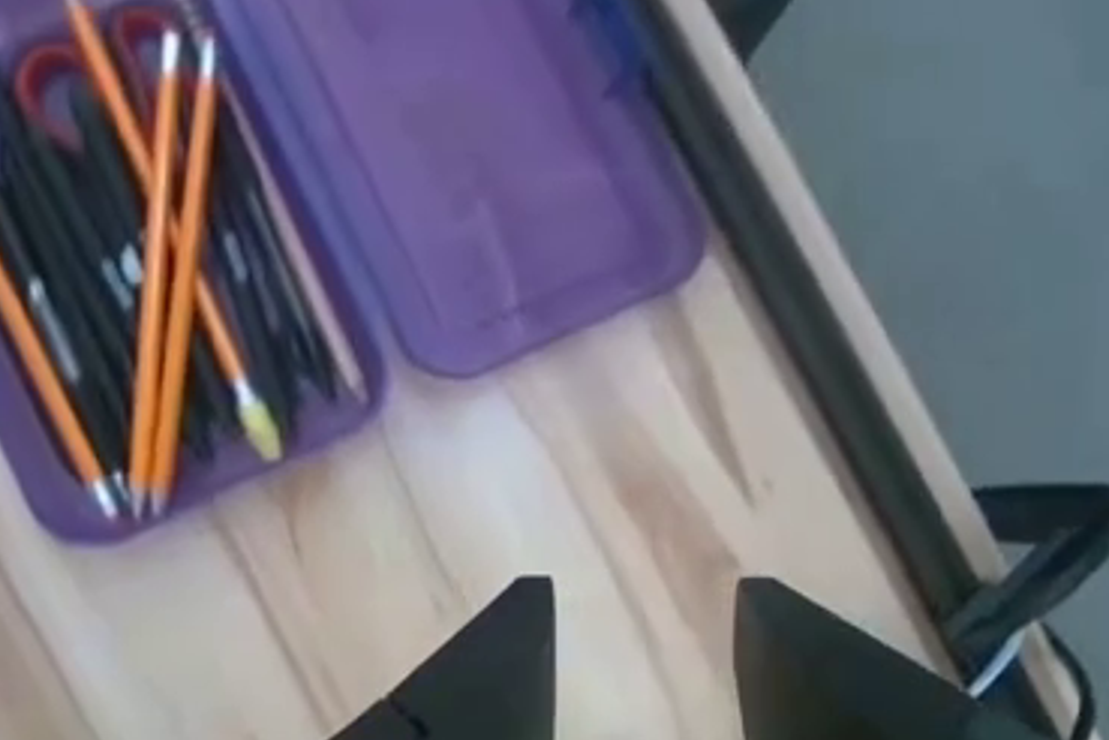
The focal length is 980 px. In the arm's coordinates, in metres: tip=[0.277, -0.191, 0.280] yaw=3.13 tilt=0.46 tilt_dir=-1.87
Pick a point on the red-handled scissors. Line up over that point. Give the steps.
Red-handled scissors: pixel (70, 73)
Where the gripper would land: (484, 551)
Error right in the picture ≈ -0.166 m
Error up in the picture ≈ 0.188 m
Picture right, in the arm's axes = (cos(yaw), sin(yaw)) = (cos(3.13), sin(3.13)) = (-1.000, 0.012)
Picture up, in the arm's axes = (-sin(yaw), cos(yaw)) = (-0.012, -1.000)
Move = error right × picture right + error up × picture up = -0.166 × (-1.000, 0.012) + 0.188 × (-0.012, -1.000) = (0.164, -0.190) m
New position = tip + move = (0.277, -0.191) + (0.164, -0.190) = (0.441, -0.381) m
Length of the move = √(0.164² + (-0.190)²) = 0.251 m
Already lined up (within 0.02 m)? 0.251 ≥ 0.02, so no
